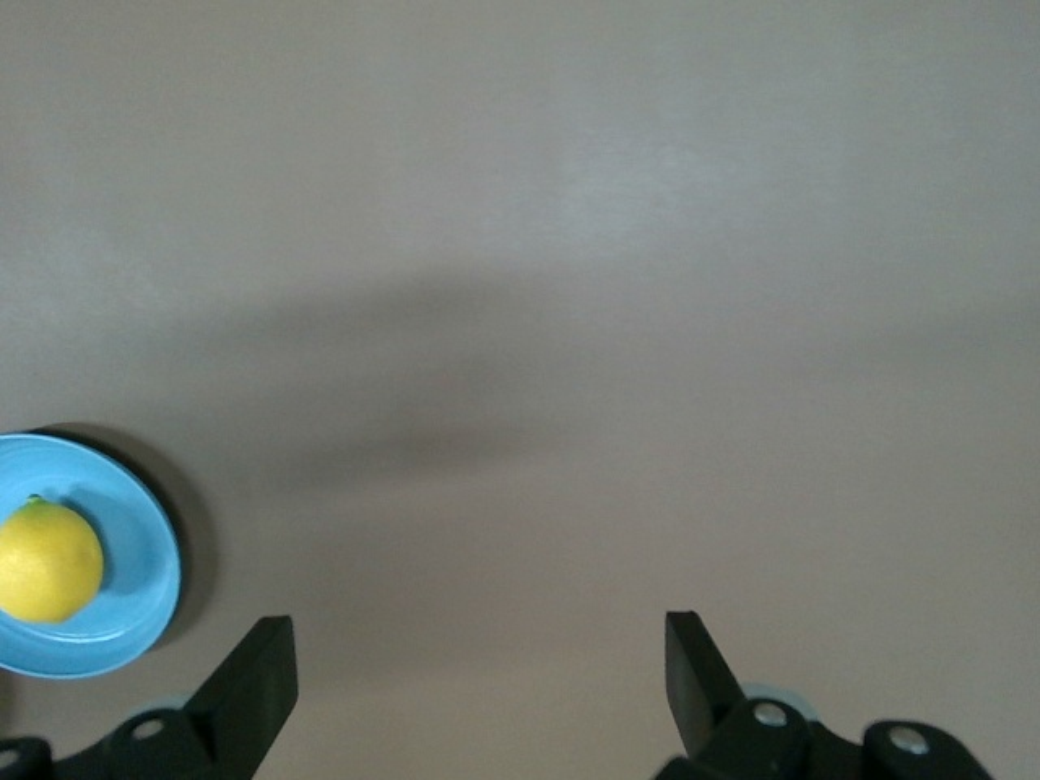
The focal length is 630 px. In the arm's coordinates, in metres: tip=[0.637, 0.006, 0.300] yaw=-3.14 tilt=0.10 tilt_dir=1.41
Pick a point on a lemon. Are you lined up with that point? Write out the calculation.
Lemon: at (52, 561)
Spot straight below the gripper: (512, 384)
Error right in the picture ≈ -0.326 m
Error up in the picture ≈ -0.115 m
Picture right, in the arm's axes = (cos(yaw), sin(yaw)) = (cos(-3.14), sin(-3.14)) = (-1.000, -0.002)
Picture up, in the arm's axes = (-sin(yaw), cos(yaw)) = (0.002, -1.000)
Move = error right * picture right + error up * picture up = -0.326 * (-1.000, -0.002) + (-0.115) * (0.002, -1.000) = (0.326, 0.116) m
Goal = tip + move = (0.637, 0.006) + (0.326, 0.116) = (0.963, 0.122) m
Distance to move = sqrt(0.326^2 + 0.116^2) = 0.346 m
Lined up (within 0.02 m)? 0.346 >= 0.02, so no
